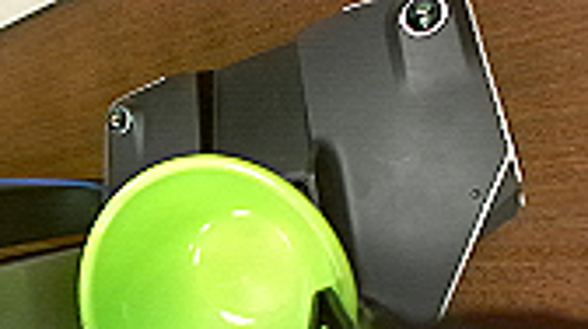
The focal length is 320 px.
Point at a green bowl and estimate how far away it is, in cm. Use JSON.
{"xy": [215, 250], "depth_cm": 16.5}
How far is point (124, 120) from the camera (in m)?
0.585
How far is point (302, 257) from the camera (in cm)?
15.4
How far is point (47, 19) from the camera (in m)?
1.036
